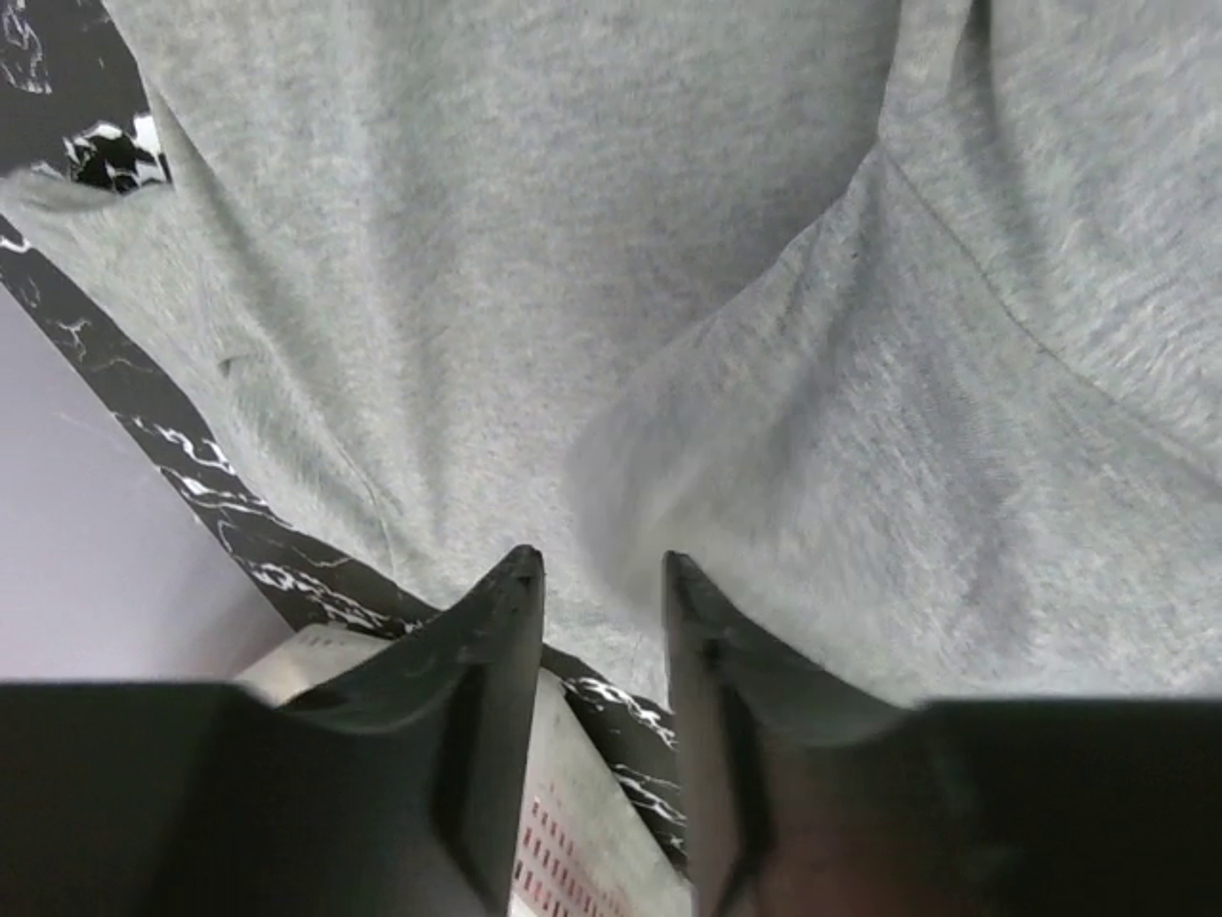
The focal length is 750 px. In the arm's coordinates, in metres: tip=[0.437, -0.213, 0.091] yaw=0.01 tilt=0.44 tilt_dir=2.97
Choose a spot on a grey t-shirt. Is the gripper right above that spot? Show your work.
Grey t-shirt: pixel (821, 297)
Spot straight below the gripper: (724, 361)
Error right in the image ≈ 0.021 m
Error up in the image ≈ 0.032 m
Image right, in the arm's axes = (cos(yaw), sin(yaw)) = (cos(0.01), sin(0.01)) = (1.000, 0.010)
Image up, in the arm's axes = (-sin(yaw), cos(yaw)) = (-0.010, 1.000)
Move = error right · image right + error up · image up = 0.021 · (1.000, 0.010) + 0.032 · (-0.010, 1.000) = (0.021, 0.032) m
Goal = tip + move = (0.437, -0.213) + (0.021, 0.032) = (0.458, -0.181) m
Length of the move = √(0.021² + 0.032²) = 0.038 m
Lined up (within 0.02 m)? 0.038 ≥ 0.02, so no
